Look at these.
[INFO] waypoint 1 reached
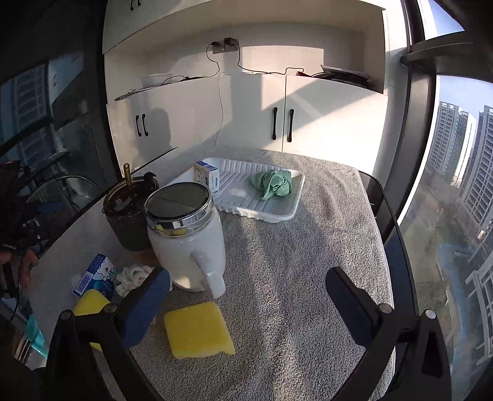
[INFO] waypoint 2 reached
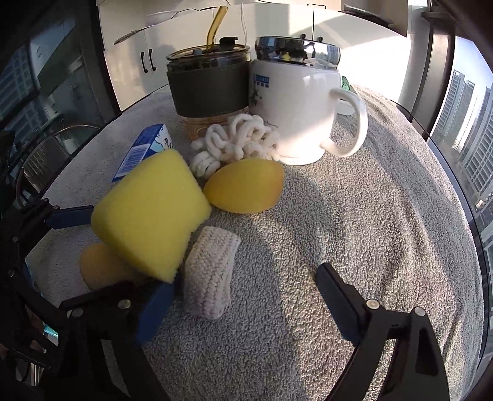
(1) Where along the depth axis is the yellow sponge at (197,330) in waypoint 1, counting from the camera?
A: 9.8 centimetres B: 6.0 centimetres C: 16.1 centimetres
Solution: C
